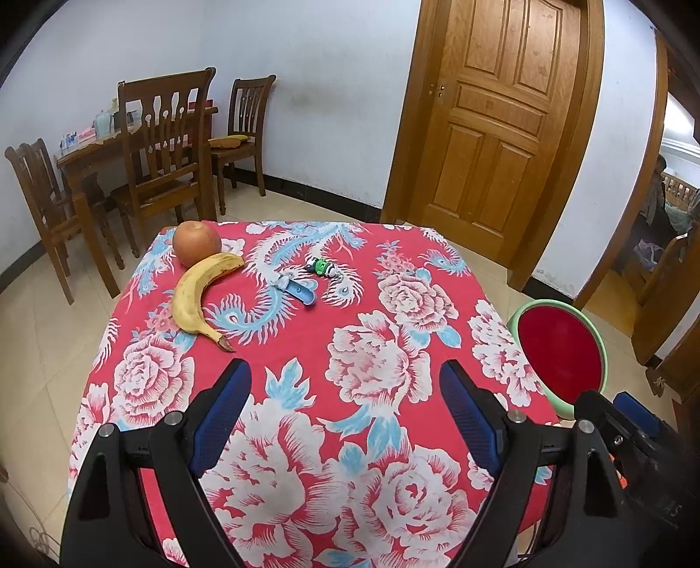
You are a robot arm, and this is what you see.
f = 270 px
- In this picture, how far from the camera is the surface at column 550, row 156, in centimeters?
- 104.7 cm.
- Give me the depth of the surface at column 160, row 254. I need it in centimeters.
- 37.3 cm.
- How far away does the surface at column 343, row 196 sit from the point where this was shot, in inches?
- 66.3 in.
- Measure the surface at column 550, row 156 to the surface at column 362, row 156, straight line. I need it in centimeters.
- 112.8 cm.
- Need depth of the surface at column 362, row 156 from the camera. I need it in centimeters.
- 146.9 cm.
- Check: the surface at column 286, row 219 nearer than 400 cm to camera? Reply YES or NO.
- YES.
